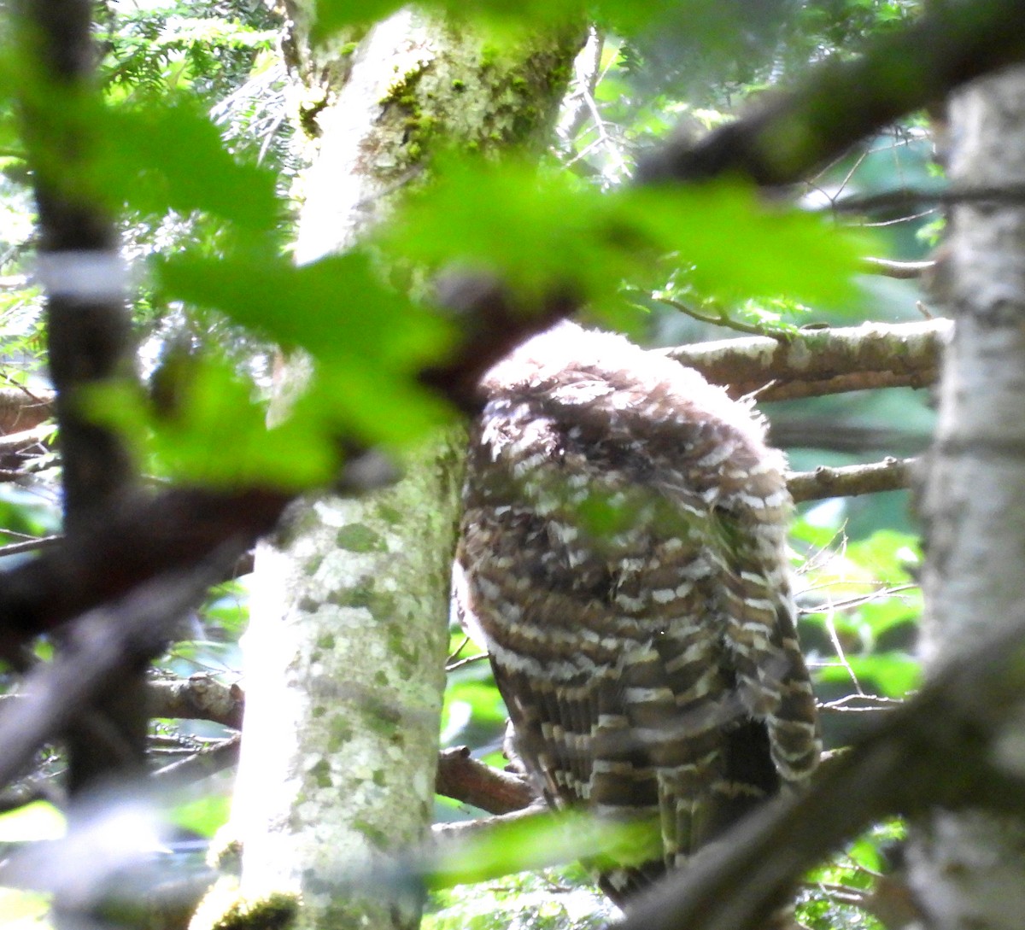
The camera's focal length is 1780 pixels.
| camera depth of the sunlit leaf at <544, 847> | 58.5 cm |
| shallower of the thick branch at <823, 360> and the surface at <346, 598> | the surface at <346, 598> |
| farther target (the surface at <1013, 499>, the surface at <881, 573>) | the surface at <881, 573> |
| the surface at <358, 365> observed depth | 54.4 cm |
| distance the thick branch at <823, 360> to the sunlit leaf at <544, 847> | 109.2 cm |
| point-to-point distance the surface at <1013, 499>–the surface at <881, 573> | 97.5 cm |
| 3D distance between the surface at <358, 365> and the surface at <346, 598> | 54.3 cm |
